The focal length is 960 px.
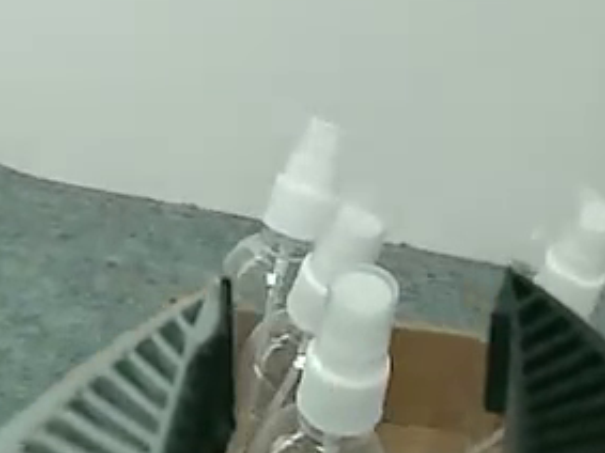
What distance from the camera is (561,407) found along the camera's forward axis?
101 millimetres

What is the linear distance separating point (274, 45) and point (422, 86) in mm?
83

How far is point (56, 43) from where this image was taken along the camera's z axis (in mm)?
502

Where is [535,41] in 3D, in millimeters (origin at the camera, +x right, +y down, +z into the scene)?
(122, -97, 496)

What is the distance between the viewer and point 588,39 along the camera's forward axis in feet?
1.62

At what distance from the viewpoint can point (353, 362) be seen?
0.25 metres

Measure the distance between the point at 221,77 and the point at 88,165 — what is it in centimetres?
9.6

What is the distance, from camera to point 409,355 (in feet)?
1.24

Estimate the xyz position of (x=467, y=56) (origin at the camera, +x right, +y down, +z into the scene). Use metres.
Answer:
(0.087, -0.090, 0.502)

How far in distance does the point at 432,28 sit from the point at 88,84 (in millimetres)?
186

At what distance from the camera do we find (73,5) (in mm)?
488

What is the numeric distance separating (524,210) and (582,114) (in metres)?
0.07

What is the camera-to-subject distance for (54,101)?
1.716ft

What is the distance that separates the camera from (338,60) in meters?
0.51

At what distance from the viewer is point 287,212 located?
12.38 inches

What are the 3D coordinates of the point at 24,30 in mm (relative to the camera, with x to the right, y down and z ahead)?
(-144, -101, 498)

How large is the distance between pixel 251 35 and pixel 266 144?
67 millimetres

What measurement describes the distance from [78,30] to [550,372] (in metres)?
0.43
